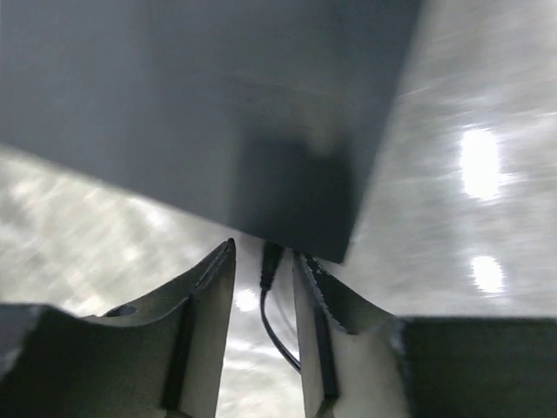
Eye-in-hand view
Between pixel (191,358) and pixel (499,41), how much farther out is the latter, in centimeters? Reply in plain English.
Relative to the camera, pixel (499,41) is deeper than pixel (191,358) by 3.5 centimeters.

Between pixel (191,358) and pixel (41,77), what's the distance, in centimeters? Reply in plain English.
The straight-line distance between pixel (191,358) and pixel (41,77) is 15.9 centimeters.

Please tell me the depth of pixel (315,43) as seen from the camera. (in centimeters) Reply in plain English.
The camera depth at pixel (315,43) is 12.8 centimeters.

